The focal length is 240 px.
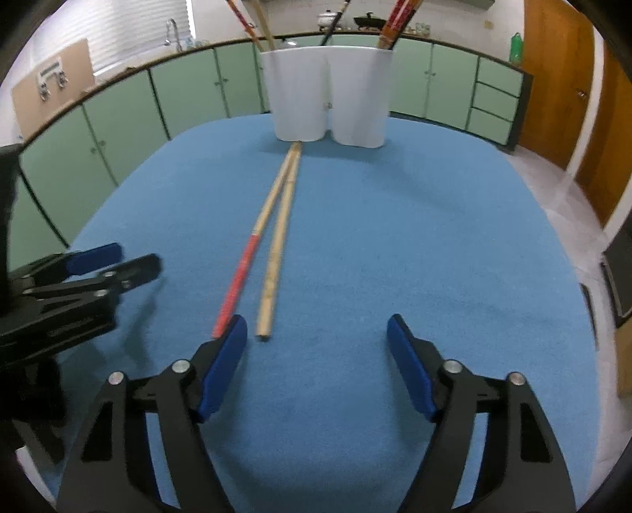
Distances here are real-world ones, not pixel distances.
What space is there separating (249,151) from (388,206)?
185 millimetres

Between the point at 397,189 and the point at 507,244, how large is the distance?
11.1 centimetres

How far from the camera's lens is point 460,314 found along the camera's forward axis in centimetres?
12.5

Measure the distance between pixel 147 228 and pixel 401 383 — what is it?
0.794ft

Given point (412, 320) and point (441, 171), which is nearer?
point (412, 320)

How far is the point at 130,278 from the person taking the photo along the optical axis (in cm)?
11.5

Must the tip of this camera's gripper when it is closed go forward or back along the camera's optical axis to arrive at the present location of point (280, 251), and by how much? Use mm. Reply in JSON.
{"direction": "forward", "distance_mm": 31}

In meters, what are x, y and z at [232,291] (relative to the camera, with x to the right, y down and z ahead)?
(-0.050, 0.020, 0.140)

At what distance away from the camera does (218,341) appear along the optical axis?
87 mm

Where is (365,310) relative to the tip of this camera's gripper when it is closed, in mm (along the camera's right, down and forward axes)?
(26, -7, 4)

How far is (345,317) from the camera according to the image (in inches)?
5.17

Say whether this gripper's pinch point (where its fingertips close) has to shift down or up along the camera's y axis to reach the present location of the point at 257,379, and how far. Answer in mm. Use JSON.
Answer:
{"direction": "down", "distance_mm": 26}

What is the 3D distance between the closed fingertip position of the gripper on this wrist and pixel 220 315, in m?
0.057

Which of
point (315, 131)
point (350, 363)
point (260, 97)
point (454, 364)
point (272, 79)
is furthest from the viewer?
point (260, 97)

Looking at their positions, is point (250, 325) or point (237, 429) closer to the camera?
point (237, 429)

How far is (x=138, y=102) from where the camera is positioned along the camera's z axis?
2.730 feet

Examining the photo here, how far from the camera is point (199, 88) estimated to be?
112.7cm

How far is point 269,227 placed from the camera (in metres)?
0.179

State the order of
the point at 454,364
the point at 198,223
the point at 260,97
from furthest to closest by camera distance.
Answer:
the point at 260,97 > the point at 198,223 > the point at 454,364

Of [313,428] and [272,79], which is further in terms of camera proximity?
[272,79]

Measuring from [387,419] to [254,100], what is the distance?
2.112 m

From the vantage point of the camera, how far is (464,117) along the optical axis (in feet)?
4.681

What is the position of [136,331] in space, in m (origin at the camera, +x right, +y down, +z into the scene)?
(-0.123, 0.050, 0.127)

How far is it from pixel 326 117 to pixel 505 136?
6.627ft

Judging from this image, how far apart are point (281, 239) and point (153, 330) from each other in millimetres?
109

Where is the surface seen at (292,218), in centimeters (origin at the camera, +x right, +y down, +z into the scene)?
(-1.8, -3.0, 18.4)

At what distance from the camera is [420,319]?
126mm
